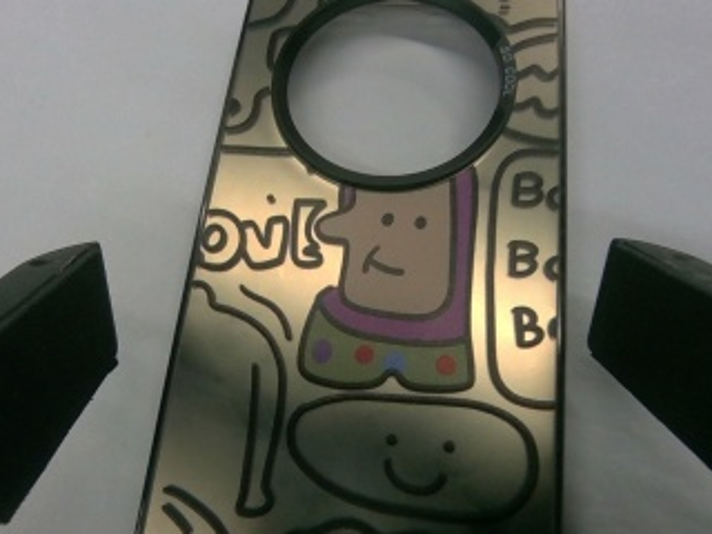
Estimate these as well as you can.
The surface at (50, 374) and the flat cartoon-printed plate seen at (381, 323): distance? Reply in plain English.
About 5.8cm, straight-line.
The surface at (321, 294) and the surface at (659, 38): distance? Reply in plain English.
About 10.4cm, straight-line.
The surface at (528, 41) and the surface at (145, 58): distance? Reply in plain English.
About 10.1cm, straight-line.
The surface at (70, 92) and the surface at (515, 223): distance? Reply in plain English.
About 12.5cm, straight-line.
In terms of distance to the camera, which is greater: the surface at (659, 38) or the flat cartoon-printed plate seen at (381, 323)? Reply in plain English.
That would be the surface at (659, 38).
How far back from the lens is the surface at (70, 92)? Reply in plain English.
Depth: 13.1cm.
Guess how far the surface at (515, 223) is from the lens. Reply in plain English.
Somewhere near 10.2cm.
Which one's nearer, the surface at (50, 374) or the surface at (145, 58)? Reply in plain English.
It's the surface at (50, 374).
